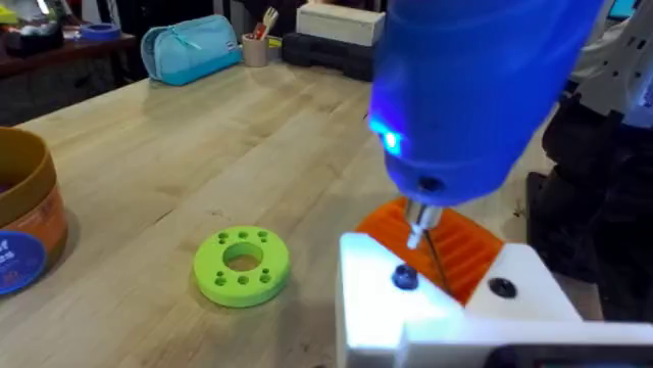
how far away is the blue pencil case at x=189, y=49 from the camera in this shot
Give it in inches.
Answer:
Somewhere near 27.8 in.
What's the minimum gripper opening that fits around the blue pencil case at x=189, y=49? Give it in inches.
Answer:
Something like 4.3 in.
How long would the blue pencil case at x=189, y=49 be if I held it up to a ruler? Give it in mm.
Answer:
About 198 mm, I think.
